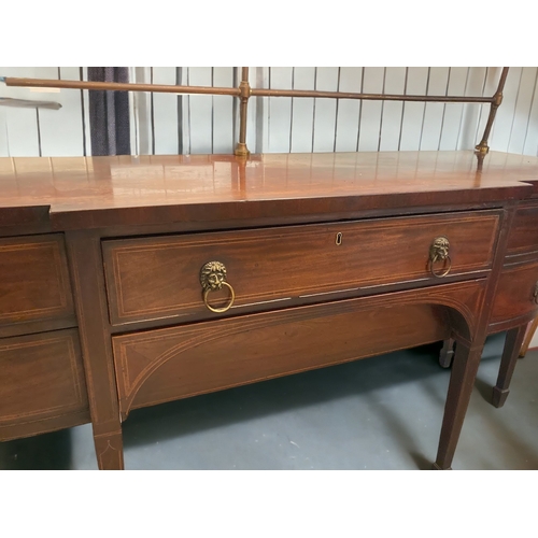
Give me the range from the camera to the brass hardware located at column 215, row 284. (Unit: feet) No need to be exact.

4

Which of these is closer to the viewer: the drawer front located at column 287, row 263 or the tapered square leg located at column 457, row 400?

drawer front

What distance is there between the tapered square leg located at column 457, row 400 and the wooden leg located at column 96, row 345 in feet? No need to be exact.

3

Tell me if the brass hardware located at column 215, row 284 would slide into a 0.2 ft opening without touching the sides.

Yes

